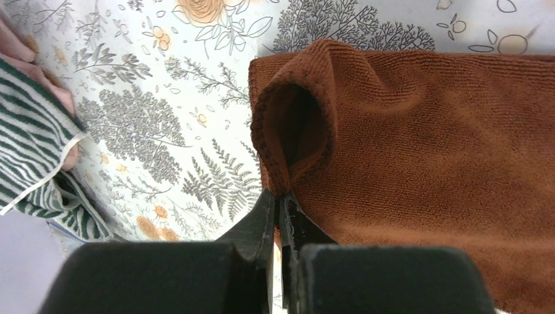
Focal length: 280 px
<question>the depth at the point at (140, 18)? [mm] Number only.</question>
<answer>215</answer>
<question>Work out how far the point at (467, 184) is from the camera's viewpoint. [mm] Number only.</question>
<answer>153</answer>
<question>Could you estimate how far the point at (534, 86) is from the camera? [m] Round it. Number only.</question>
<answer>0.13</answer>
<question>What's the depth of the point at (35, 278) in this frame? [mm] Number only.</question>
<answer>565</answer>
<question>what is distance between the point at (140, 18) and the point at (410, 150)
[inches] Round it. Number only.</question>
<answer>8</answer>
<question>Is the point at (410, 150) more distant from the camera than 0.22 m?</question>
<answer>no</answer>
